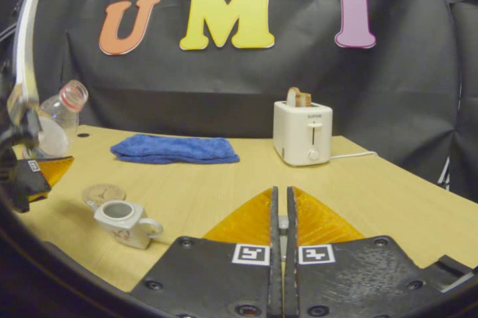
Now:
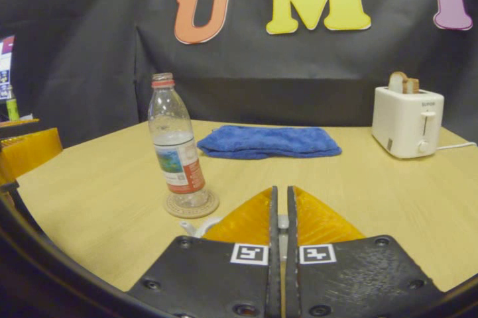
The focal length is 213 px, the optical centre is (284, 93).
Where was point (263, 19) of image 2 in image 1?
[178, 35]
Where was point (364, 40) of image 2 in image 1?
[266, 57]
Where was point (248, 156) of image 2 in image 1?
[155, 160]
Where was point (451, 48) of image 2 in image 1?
[352, 64]
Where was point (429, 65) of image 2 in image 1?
[329, 81]
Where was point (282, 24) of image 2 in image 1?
[194, 40]
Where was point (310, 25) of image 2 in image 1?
[219, 42]
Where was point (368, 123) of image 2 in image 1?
[270, 134]
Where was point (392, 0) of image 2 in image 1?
[298, 20]
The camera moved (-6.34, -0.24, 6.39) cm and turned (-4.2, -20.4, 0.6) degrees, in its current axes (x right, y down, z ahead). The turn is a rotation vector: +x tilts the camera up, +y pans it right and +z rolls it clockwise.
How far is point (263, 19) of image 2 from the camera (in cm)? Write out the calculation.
Same point in image 1: (178, 35)
Lens distortion: too large to triangulate
Depth ≈ 73.4 cm
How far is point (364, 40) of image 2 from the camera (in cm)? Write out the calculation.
Same point in image 1: (266, 57)
Lens distortion: too large to triangulate
Depth ≈ 62.7 cm
